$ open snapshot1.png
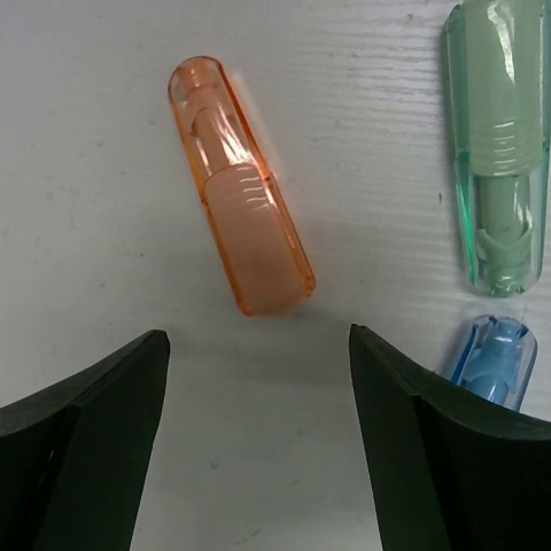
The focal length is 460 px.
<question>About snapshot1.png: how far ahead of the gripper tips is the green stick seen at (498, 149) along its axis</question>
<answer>about 1.0 inches</answer>
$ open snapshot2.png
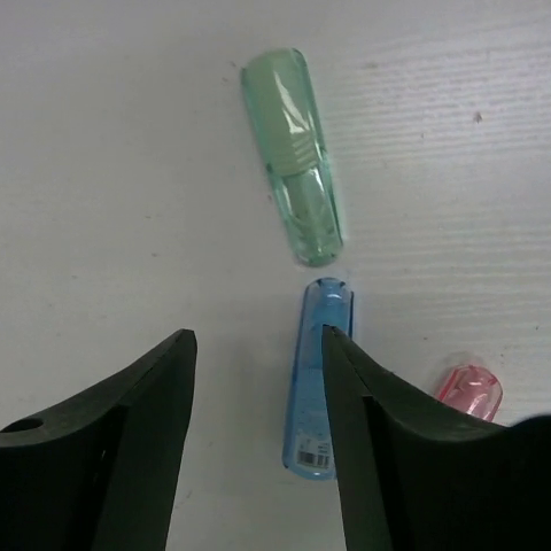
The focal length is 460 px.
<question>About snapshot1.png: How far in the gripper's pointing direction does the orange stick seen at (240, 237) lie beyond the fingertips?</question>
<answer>about 0.8 inches</answer>
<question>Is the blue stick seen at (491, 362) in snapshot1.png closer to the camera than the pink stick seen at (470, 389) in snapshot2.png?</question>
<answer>yes</answer>
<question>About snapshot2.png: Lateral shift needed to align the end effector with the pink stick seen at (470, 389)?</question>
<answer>3.2 inches to the right</answer>
